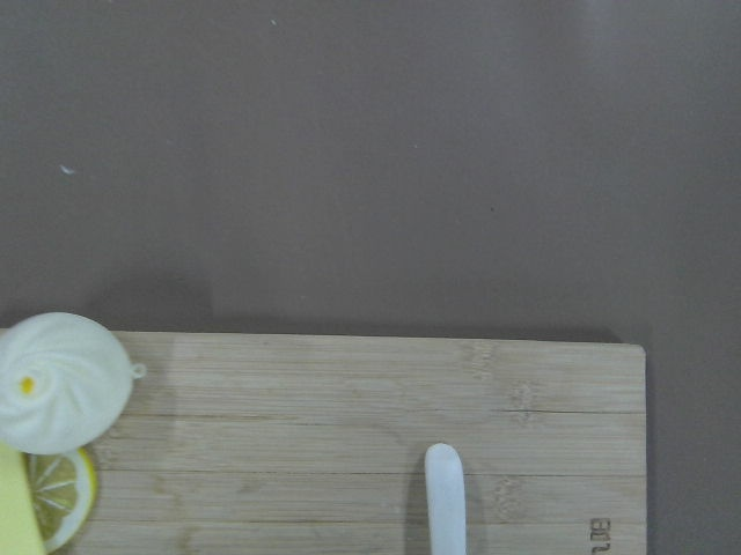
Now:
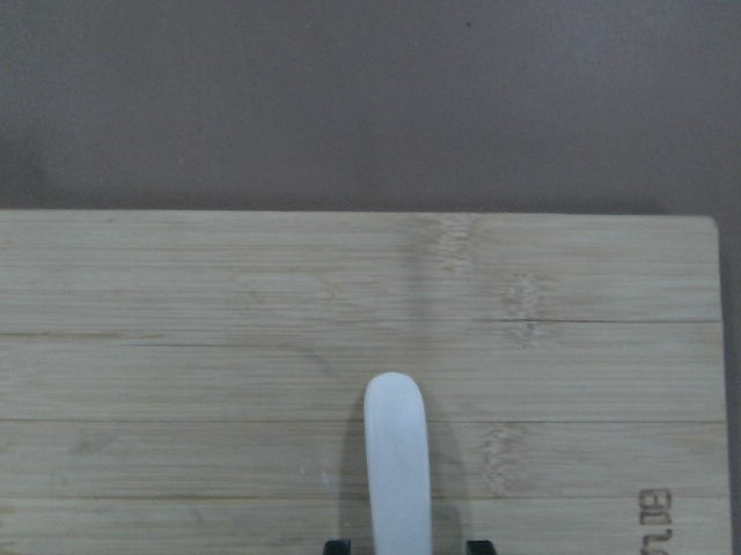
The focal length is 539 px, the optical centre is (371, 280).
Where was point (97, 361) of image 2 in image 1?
[255, 433]
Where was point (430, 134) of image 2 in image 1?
[464, 282]
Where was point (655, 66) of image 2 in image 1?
[611, 240]
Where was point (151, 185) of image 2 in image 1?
[280, 312]
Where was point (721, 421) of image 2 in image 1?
[643, 476]
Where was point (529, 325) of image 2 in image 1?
[526, 414]
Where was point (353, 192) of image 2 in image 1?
[413, 319]
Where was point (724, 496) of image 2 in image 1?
[642, 523]
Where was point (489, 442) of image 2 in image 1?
[499, 487]
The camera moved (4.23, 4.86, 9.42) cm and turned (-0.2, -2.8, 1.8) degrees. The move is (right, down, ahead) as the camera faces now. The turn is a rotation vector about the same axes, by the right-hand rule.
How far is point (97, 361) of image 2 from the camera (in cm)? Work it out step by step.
In image 1: (255, 433)
Lens distortion: small
Corrected for the turn = (255, 433) rotated by (0.2, 2.8, -1.8) degrees = (287, 433)
Shift in x = 287 - 97 = 190 px
Pixels from centre = 287 - 371 = -84 px
Depth = (focal length * move right - pixels from centre * move ahead) / shift = (539 * 4.23 - (-84) * 9.42) / 190 = (2279.97 - (-791.28)) / 190 = 3071.25 / 190 = 16.2 cm
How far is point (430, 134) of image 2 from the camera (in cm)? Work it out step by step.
In image 1: (464, 282)
Lens distortion: small
Corrected for the turn = (464, 282) rotated by (0.2, 2.8, -1.8) degrees = (491, 277)
Shift in y = 277 - 134 = 143 px
Pixels from centre = 277 - 280 = -3 px
Depth = (focal length * move down - pixels from centre * move ahead) / shift = (539 * 4.86 - (-3) * 9.42) / 143 = (2619.54 - (-28.26)) / 143 = 2647.8 / 143 = 18.5 cm
